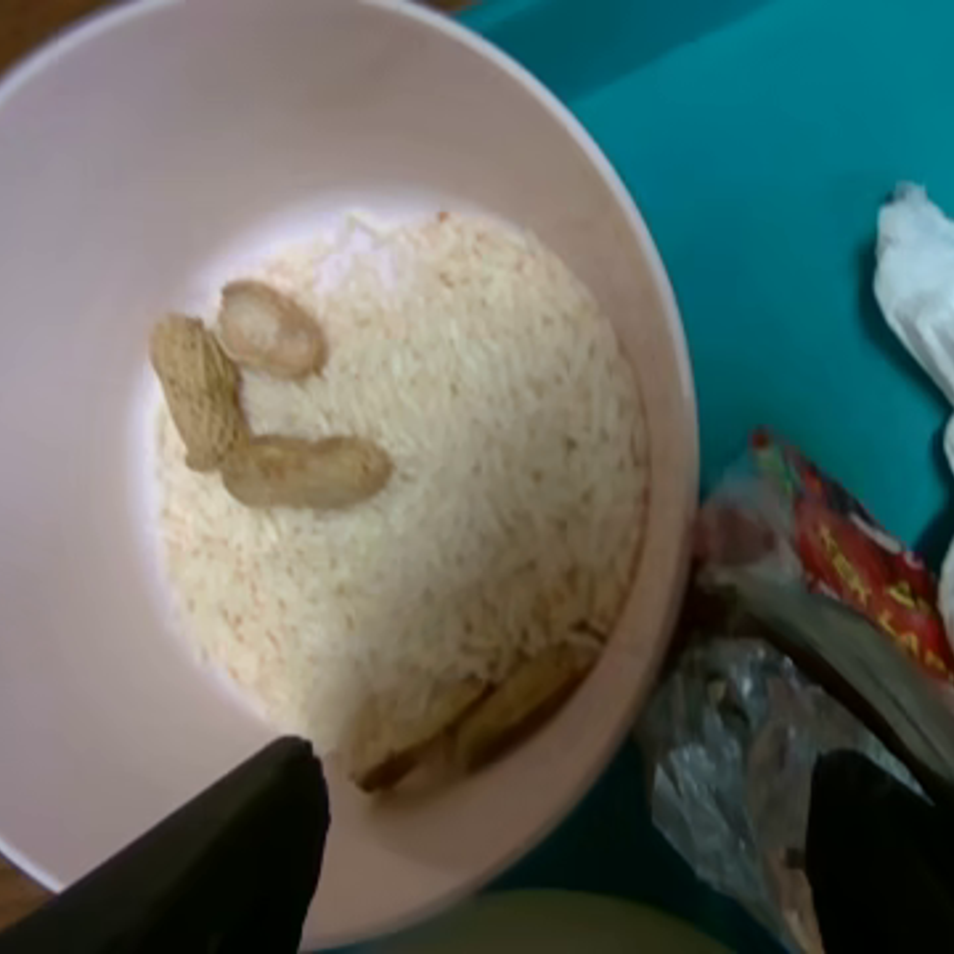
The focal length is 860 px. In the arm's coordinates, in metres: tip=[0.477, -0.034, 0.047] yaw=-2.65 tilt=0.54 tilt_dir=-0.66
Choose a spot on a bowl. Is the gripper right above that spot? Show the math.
Bowl: pixel (210, 120)
Going straight down, the gripper lands at: (566, 777)
Offset right in the picture ≈ -0.058 m
Offset up in the picture ≈ 0.088 m
Picture right, in the arm's axes = (cos(yaw), sin(yaw)) = (cos(-2.65), sin(-2.65)) = (-0.882, -0.472)
Picture up, in the arm's axes = (-sin(yaw), cos(yaw)) = (0.472, -0.882)
Move = offset right × picture right + offset up × picture up = -0.058 × (-0.882, -0.472) + 0.088 × (0.472, -0.882) = (0.093, -0.050) m
New position = tip + move = (0.477, -0.034) + (0.093, -0.050) = (0.570, -0.084) m
Distance to move = √(0.093² + (-0.050)²) = 0.106 m
Lined up (within 0.02 m)? 0.106 ≥ 0.02, so no
